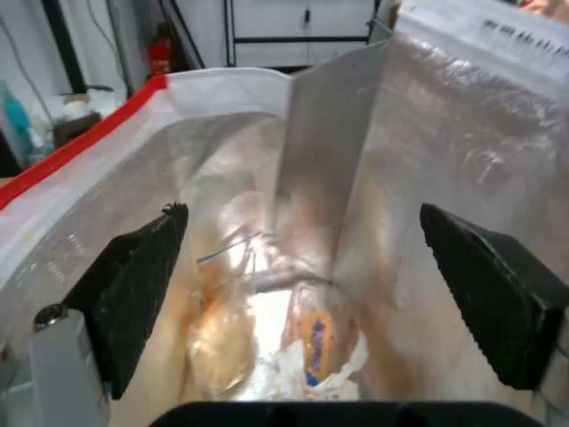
The estimated depth of the spot at (151, 124) from the camera is 20.8 centimeters.
Relative to the spot at (444, 251), the spot at (256, 22) is further back by 250.7 centimeters.
Of the spot at (112, 76) and the spot at (516, 270), the one with the larger depth is the spot at (112, 76).
The spot at (520, 383) lies at roughly 7.8 centimeters from the camera.
The distance from the camera to the spot at (127, 339) is 8.4 centimeters.
